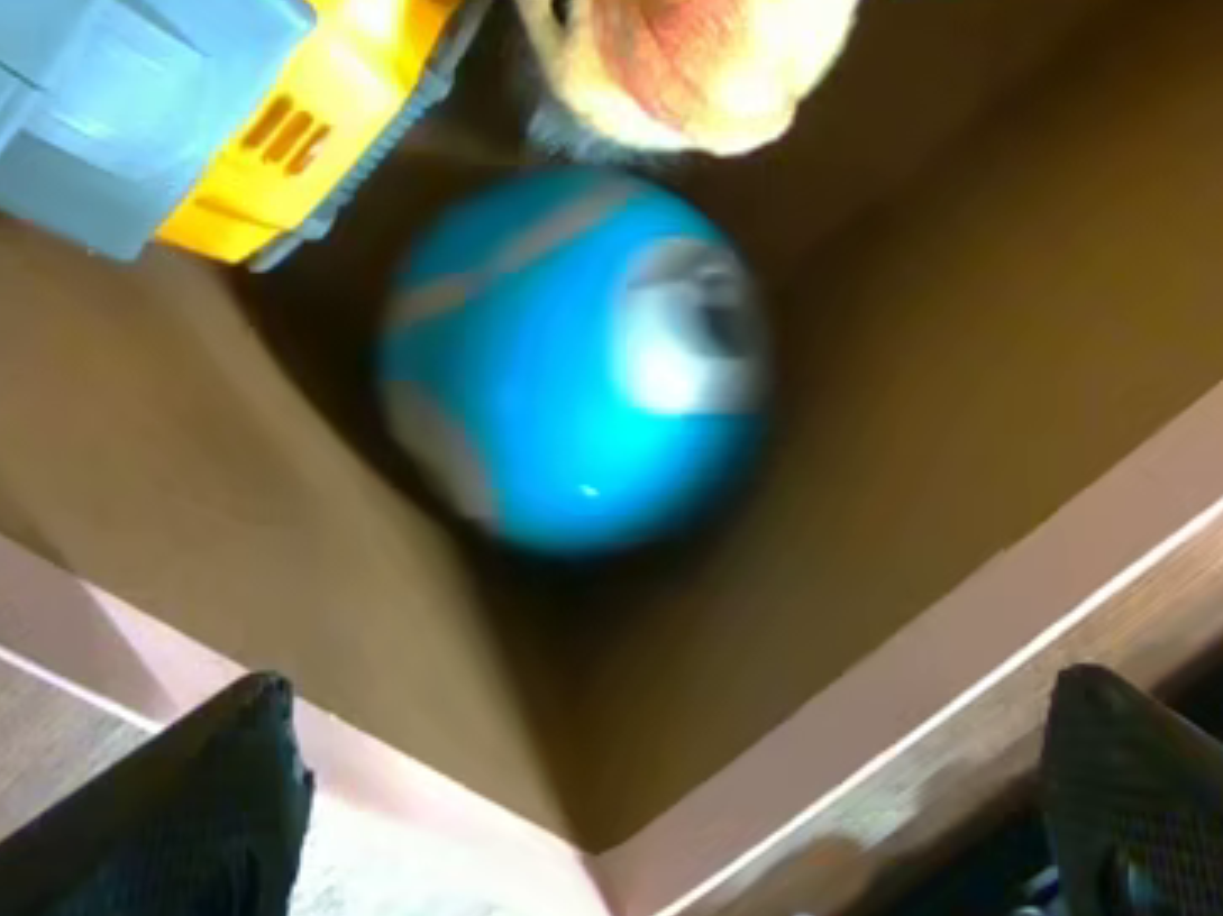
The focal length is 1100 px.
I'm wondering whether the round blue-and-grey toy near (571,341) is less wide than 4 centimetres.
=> no
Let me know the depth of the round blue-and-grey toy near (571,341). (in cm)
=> 16
